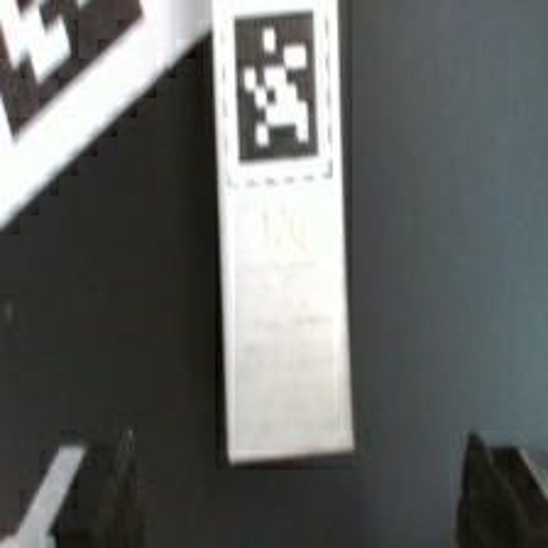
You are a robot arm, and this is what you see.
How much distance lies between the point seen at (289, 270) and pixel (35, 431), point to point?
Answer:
~3.6 inches.
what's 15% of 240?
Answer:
36
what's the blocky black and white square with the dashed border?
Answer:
a fiducial marker tag
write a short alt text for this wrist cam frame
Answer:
A pale rectangular bar with a black-and-white square marker lies on a dark surface, with gripper fingers at the bottom corners.
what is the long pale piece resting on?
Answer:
The long pale piece is resting on a dark grey surface.
